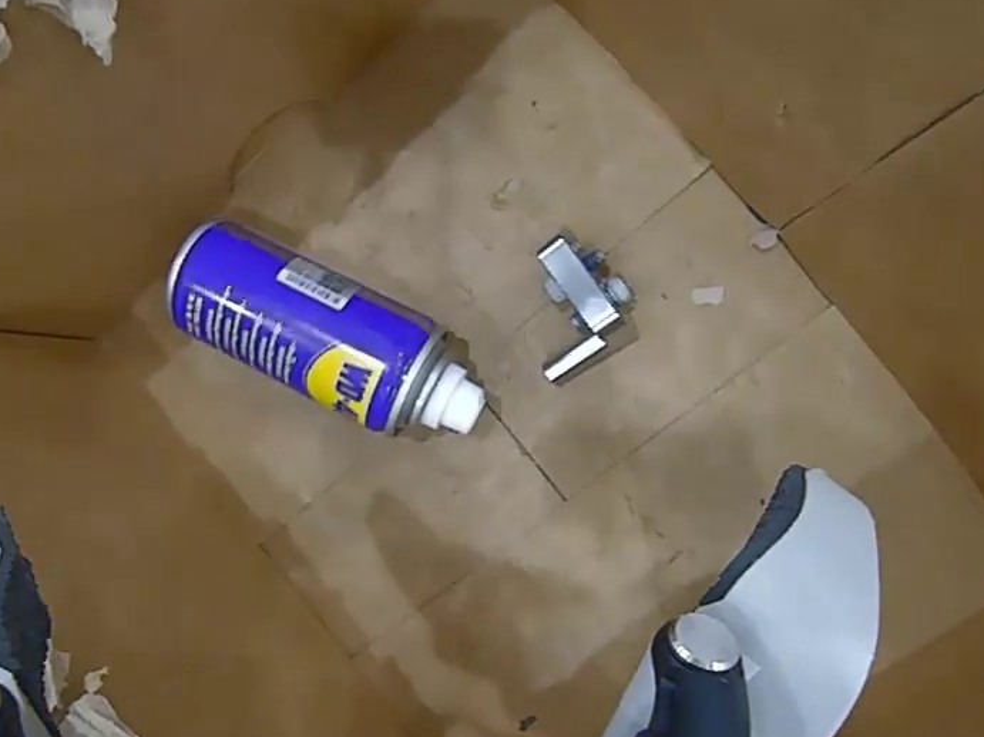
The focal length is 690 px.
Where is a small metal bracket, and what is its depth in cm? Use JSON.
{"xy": [581, 282], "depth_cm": 23.0}
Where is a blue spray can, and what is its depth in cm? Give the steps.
Location: (341, 345)
Edges: (173, 262), (481, 413)
Span in pixels = √((481 − 173)² + (413 − 262)²) = 343 px
Actual span ≈ 12.5 cm
Distance from the camera = focal length × actual span / span in pixels = 690 × 12.5 / 343 = 25.1 cm
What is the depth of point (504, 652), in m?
0.27
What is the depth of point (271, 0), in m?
0.21
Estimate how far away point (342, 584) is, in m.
0.28
